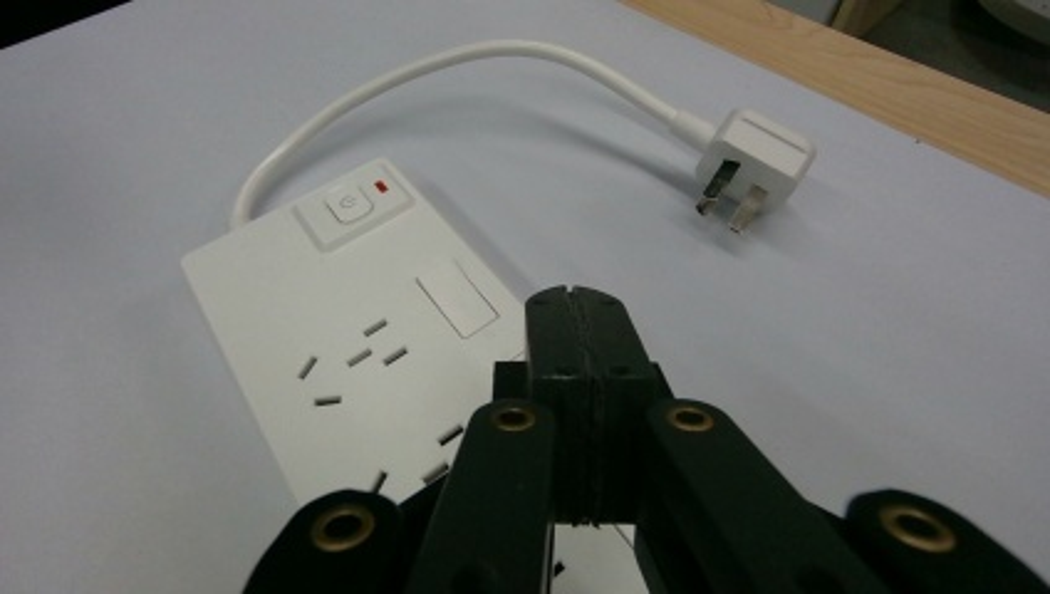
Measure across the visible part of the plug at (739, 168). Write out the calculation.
True size: about 3.4 cm
Opposite edges: (707, 151), (788, 194)
Size in pixels = sqrt((788 - 707)^2 + (194 - 151)^2) = 92 px
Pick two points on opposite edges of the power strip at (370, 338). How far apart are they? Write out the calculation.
True size: about 8.3 cm
Opposite edges: (248, 400), (493, 277)
Size in pixels = sqrt((493 - 248)^2 + (400 - 277)^2) = 274 px
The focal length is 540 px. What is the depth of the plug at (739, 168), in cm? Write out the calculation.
Depth = focal length * true size / size in pixels = 540 * 3.4 / 92 = 20.0 cm
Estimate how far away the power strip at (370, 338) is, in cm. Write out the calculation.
Depth = focal length * true size / size in pixels = 540 * 8.3 / 274 = 16.4 cm
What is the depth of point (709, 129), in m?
0.209
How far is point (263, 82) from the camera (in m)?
0.290
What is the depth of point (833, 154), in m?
0.240
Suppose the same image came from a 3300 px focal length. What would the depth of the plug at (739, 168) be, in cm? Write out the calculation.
Depth = focal length * true size / size in pixels = 3300 * 3.4 / 92 = 122.0 cm
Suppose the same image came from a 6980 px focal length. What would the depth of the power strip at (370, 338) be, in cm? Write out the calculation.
Depth = focal length * true size / size in pixels = 6980 * 8.3 / 274 = 211.4 cm
